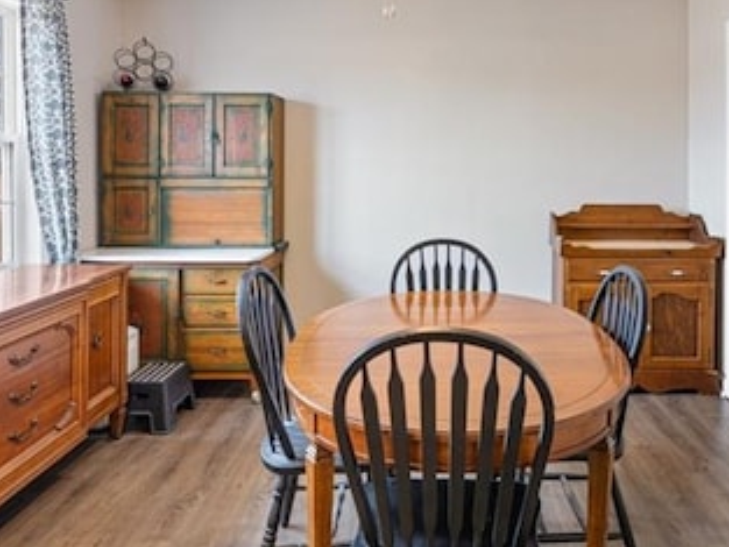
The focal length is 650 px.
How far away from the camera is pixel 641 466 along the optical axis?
2.89 m

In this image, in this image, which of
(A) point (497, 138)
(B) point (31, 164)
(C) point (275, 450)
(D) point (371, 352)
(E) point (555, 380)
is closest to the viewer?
(D) point (371, 352)

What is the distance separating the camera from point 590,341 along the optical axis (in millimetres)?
2050

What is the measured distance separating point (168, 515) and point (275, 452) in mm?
867

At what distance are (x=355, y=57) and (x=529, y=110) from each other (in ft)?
3.91

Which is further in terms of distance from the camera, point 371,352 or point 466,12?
point 466,12

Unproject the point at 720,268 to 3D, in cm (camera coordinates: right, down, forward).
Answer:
(209, -2, 357)

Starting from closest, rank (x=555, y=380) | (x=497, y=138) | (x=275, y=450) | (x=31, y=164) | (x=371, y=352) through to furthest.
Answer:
(x=371, y=352), (x=555, y=380), (x=275, y=450), (x=31, y=164), (x=497, y=138)

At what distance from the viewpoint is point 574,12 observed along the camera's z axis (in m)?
3.97

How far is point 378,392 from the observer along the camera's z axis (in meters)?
1.69

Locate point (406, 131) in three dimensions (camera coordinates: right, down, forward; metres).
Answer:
(0.29, -0.93, 4.19)

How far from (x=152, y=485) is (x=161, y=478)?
63 millimetres

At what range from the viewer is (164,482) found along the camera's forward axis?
10.0ft

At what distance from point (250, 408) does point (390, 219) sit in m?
1.40

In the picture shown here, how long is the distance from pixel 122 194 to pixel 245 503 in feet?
6.96

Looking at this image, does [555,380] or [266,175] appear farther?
[266,175]

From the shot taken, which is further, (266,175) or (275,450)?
(266,175)

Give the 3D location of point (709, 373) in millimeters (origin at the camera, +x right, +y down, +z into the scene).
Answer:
(2013, 581, 3644)

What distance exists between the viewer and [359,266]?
4.36 m

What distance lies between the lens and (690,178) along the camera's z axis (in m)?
3.99

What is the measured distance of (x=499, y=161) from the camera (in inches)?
163

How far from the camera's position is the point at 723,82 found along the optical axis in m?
3.43

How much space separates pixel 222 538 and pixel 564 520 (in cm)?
126
